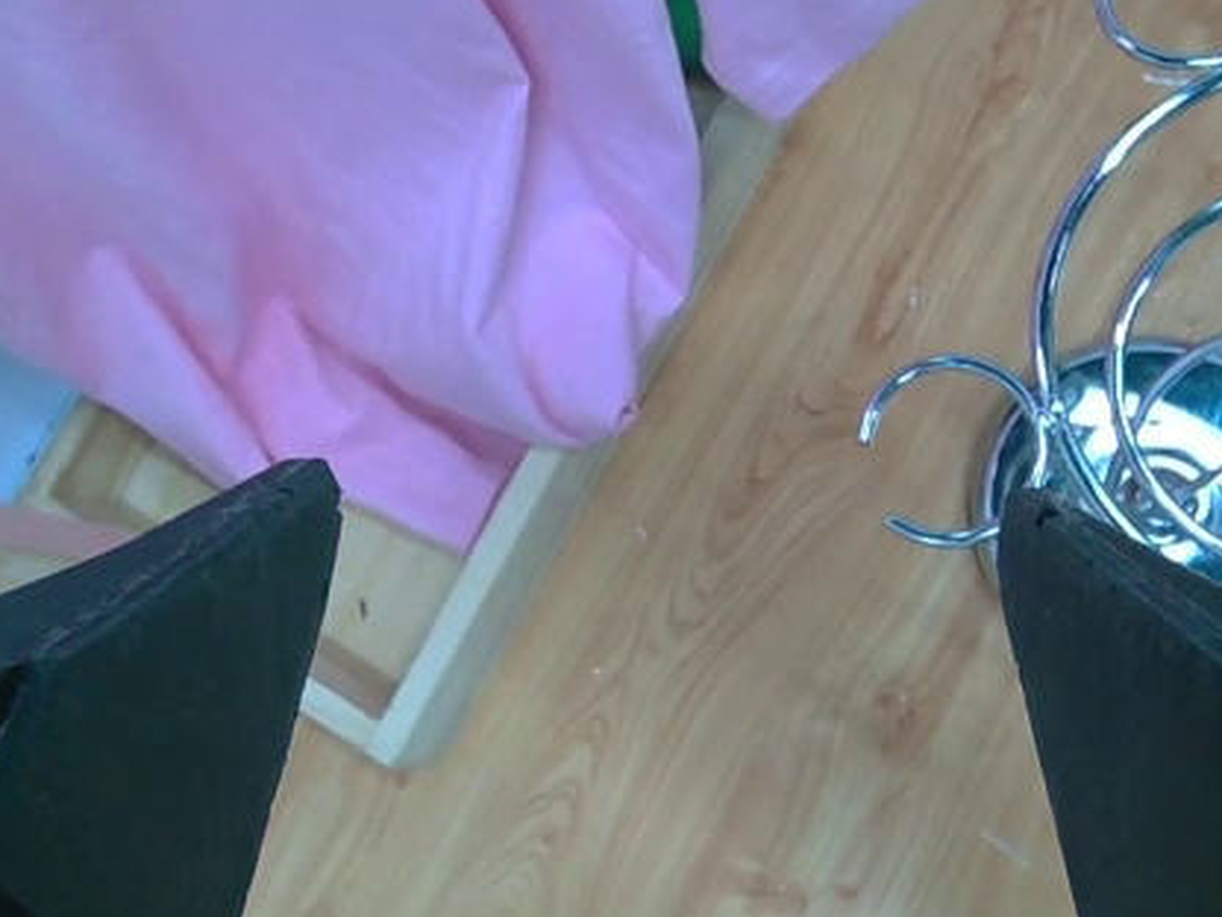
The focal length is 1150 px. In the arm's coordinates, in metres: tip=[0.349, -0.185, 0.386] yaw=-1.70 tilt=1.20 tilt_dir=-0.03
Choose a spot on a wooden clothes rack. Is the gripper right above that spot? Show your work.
Wooden clothes rack: at (421, 621)
Spot straight below the gripper: (890, 662)
Gap right in the picture ≈ -0.214 m
Gap up in the picture ≈ 0.016 m
Picture right, in the arm's axes = (cos(yaw), sin(yaw)) = (cos(-1.70), sin(-1.70)) = (-0.129, -0.992)
Picture up, in the arm's axes = (-sin(yaw), cos(yaw)) = (0.992, -0.129)
Move = gap right × picture right + gap up × picture up = -0.214 × (-0.129, -0.992) + 0.016 × (0.992, -0.129) = (0.043, 0.210) m
Goal = tip + move = (0.349, -0.185) + (0.043, 0.210) = (0.392, 0.025) m
Distance to move = √(0.043² + 0.210²) = 0.214 m
Lined up (within 0.02 m)? 0.214 ≥ 0.02, so no
